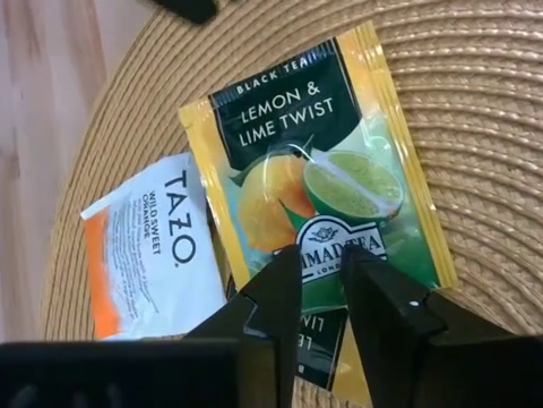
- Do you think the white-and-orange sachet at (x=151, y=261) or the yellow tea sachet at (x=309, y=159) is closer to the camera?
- the yellow tea sachet
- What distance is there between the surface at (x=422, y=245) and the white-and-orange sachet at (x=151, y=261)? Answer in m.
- approx. 0.099m
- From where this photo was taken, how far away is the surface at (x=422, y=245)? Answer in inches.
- approx. 3.6in
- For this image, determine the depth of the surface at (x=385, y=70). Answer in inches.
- approx. 3.9in
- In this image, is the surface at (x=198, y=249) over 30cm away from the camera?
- no
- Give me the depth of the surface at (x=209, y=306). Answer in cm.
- approx. 12.6cm
